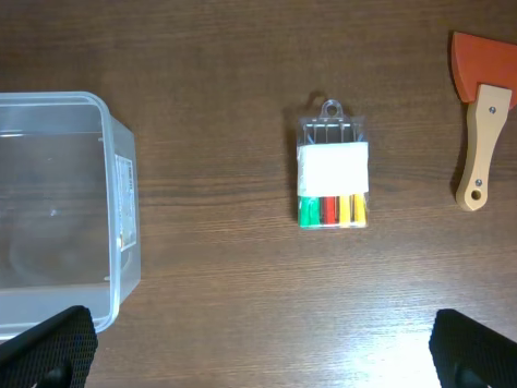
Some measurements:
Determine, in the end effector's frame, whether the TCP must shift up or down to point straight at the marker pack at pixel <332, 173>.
Down.
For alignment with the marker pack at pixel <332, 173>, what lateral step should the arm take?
Right 0.068 m.
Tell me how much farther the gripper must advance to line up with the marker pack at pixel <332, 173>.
0.248 m.
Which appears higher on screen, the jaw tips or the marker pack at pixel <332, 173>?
The marker pack at pixel <332, 173>.
